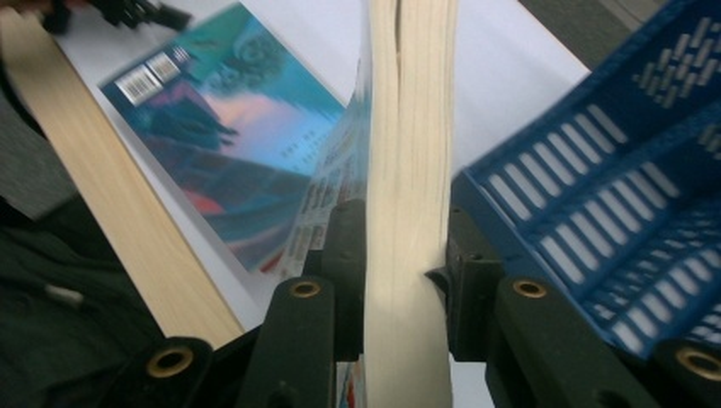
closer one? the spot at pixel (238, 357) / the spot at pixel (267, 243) the spot at pixel (238, 357)
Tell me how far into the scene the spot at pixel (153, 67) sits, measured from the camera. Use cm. 36 centimetres
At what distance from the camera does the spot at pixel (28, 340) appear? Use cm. 34 centimetres
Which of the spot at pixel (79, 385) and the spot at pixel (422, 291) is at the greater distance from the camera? the spot at pixel (79, 385)
